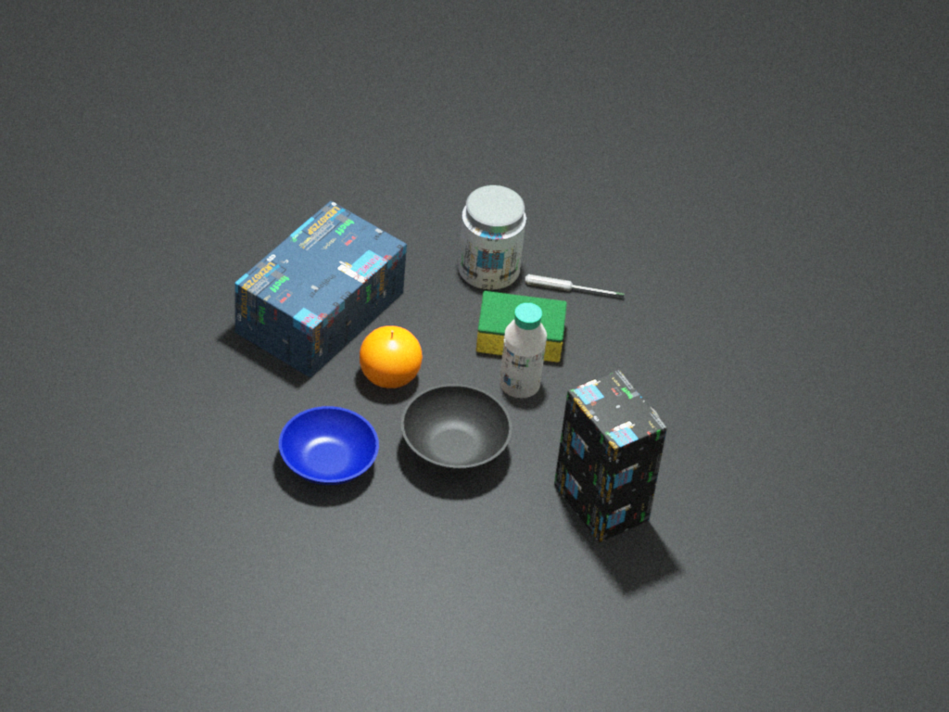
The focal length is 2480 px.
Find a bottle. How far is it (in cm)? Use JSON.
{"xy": [524, 352], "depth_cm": 280.6}
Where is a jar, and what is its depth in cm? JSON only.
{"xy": [491, 237], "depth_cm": 290.6}
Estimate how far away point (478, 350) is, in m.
2.90
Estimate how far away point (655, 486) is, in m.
2.71
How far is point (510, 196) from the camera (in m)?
2.93
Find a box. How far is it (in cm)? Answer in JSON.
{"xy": [320, 288], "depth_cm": 284.1}
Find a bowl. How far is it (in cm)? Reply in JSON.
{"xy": [328, 445], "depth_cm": 278.8}
